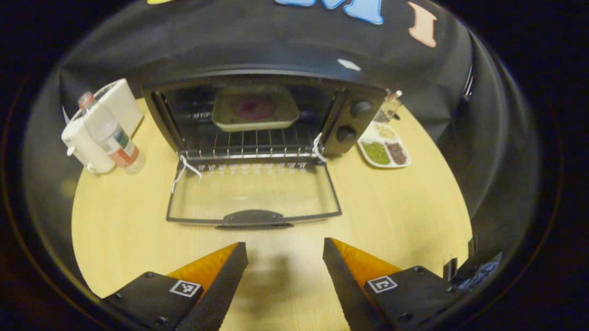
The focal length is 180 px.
| closer: the divided dish at x=384, y=145 or the oven at x=258, y=121 | The oven |
| closer: point x=271, y=109 or point x=311, y=245 | Point x=311, y=245 |
| point x=165, y=235 camera range | 20.0 centimetres |
